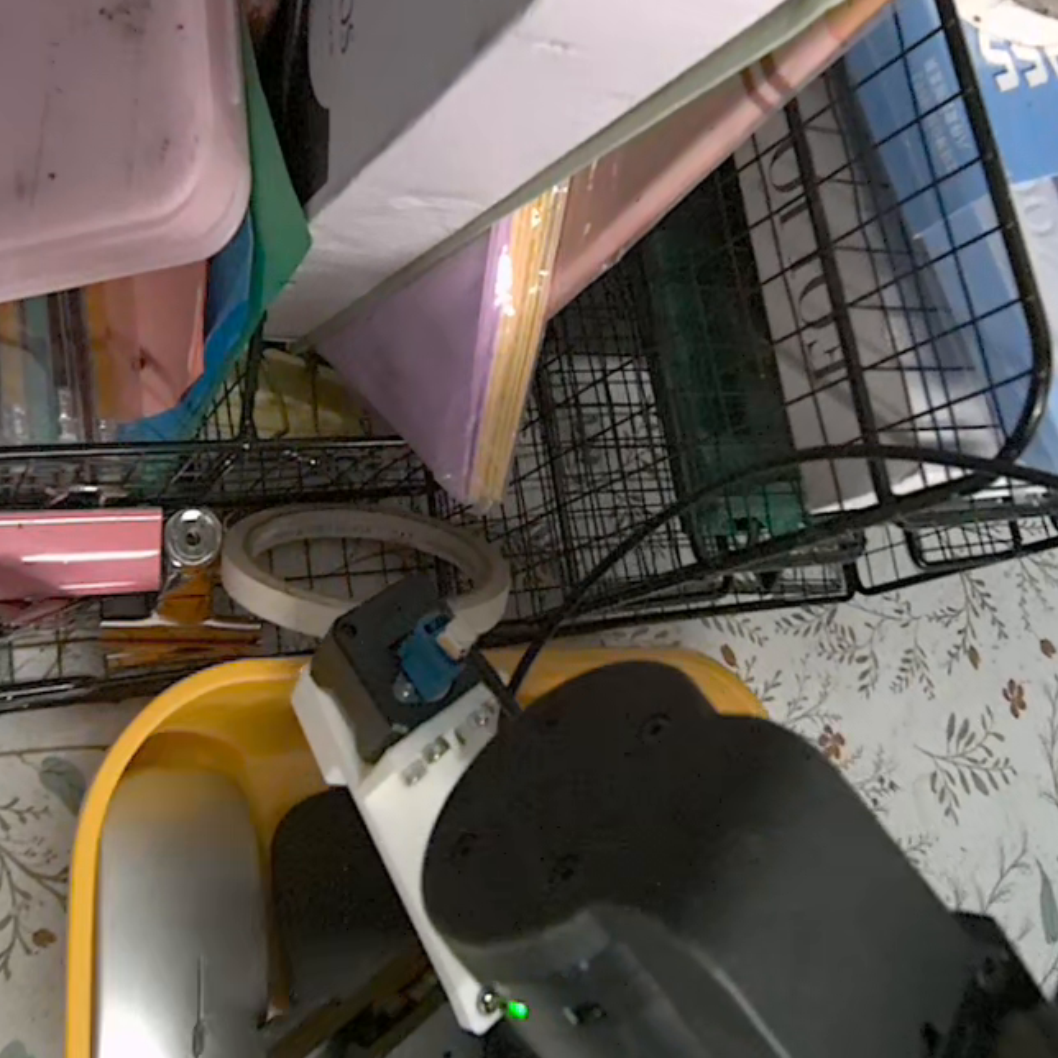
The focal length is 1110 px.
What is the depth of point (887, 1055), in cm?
15.0
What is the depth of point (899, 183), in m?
0.250
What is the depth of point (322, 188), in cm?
25.2
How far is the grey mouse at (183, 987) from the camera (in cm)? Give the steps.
Real span ≈ 4.8 cm
Edge pixels: (96, 986), (268, 989)
Span in pixels = √((268 − 96)² + (989 − 986)²) = 172 px
Depth = focal length × real span ÷ span in pixels = 1110 × 4.8 ÷ 172 = 31.0 cm
